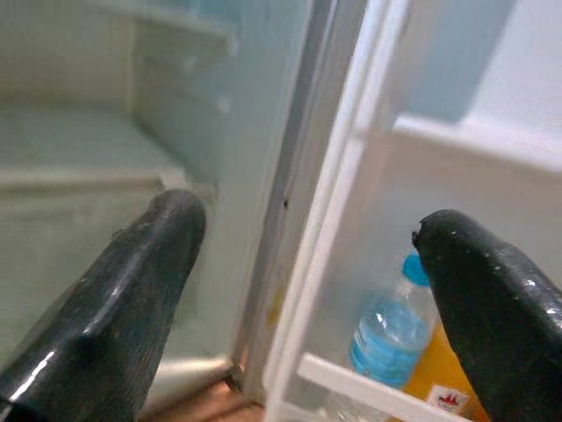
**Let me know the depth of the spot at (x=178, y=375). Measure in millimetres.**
433

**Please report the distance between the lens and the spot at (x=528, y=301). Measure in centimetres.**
6.2

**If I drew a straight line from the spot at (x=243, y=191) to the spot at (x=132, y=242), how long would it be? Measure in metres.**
0.334

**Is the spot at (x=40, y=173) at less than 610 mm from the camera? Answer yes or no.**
Yes

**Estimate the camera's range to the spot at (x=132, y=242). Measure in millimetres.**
69

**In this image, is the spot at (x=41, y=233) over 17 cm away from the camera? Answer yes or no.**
Yes

